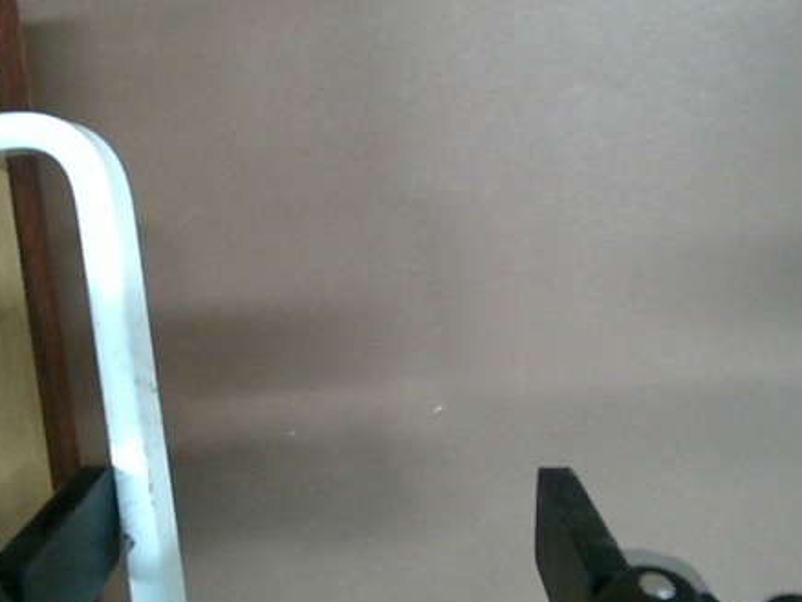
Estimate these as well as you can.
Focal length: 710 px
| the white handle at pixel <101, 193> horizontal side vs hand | left |
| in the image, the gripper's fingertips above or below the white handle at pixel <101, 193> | below |
